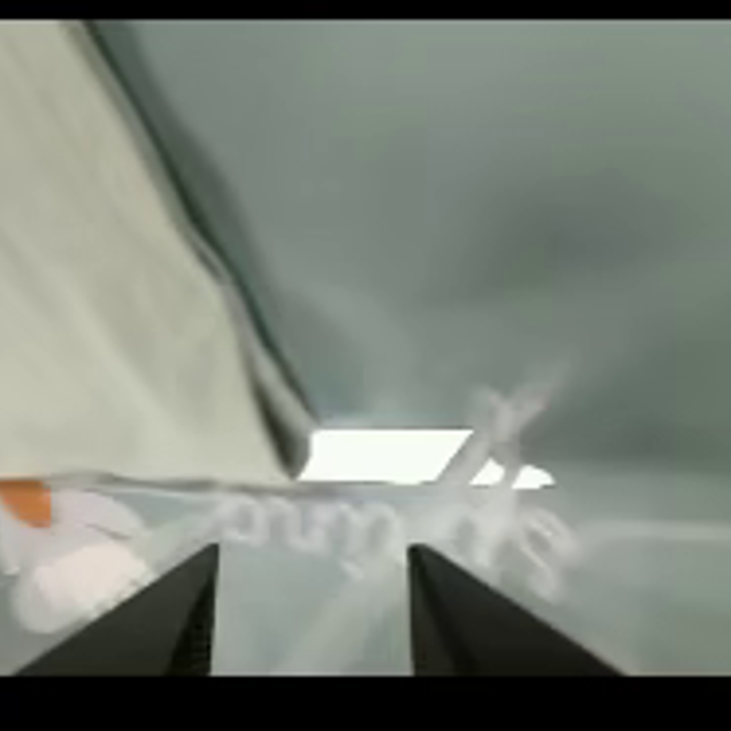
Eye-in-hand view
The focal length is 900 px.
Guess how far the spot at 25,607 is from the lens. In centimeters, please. 34.7 cm
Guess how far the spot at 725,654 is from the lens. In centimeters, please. 17.3 cm
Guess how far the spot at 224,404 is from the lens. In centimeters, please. 20.9 cm
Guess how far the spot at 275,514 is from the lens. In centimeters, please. 22.4 cm
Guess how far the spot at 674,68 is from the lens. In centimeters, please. 12.4 cm
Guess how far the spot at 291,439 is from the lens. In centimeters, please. 20.5 cm
